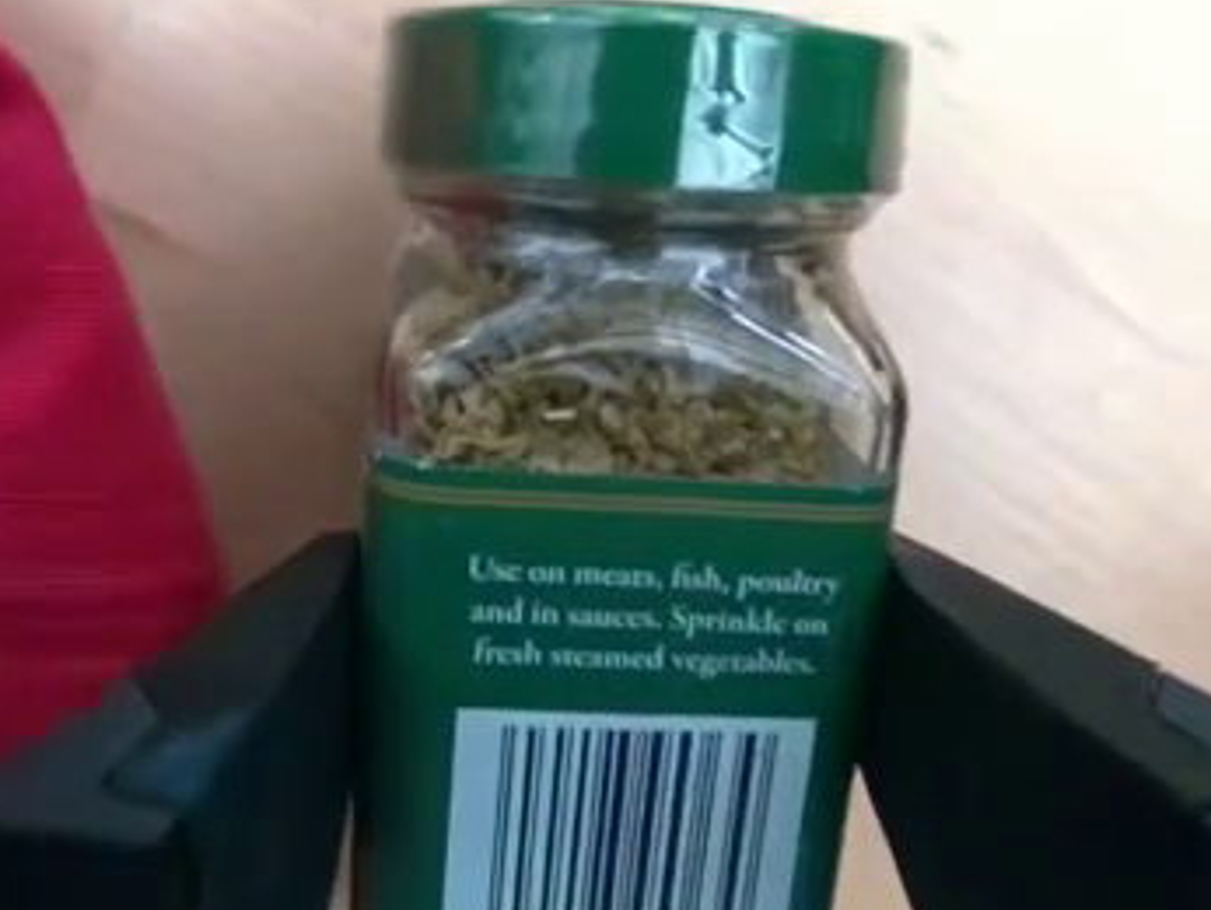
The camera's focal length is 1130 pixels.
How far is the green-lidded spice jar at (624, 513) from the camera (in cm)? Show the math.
Real span ≈ 3.9 cm
Endpoints: (373, 502), (887, 525)
Apparent span = √((887 − 373)² + (525 − 502)²) = 515 px
Distance from the camera = focal length × real span ÷ apparent span = 1130 × 3.9 ÷ 515 = 8.6 cm
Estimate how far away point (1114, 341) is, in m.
0.146
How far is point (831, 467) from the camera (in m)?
0.085
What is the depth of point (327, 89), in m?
0.132
